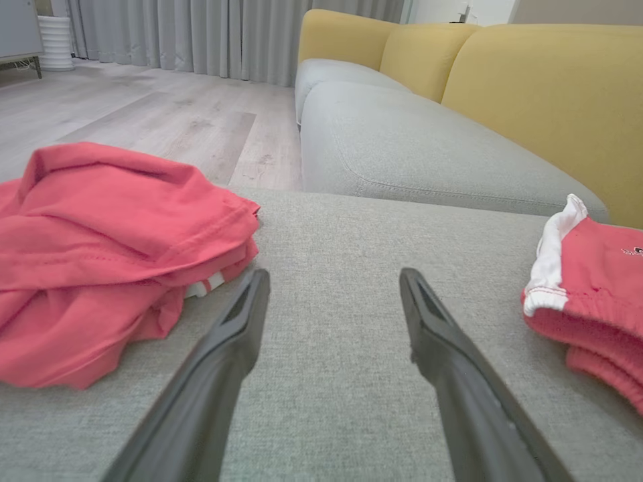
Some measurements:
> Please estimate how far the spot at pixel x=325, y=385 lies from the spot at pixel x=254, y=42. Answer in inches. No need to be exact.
145 inches.
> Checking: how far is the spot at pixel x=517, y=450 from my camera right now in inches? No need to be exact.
2 inches.
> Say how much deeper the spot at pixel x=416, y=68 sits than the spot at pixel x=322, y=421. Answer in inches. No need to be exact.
64 inches.
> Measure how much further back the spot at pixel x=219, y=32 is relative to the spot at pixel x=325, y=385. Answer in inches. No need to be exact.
117 inches.
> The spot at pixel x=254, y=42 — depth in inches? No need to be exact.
126 inches.
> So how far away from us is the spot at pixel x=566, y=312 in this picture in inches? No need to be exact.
6 inches.
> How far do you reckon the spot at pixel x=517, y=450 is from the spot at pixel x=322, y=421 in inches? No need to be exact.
4 inches.
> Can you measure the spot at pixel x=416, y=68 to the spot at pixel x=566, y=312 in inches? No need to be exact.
76 inches.
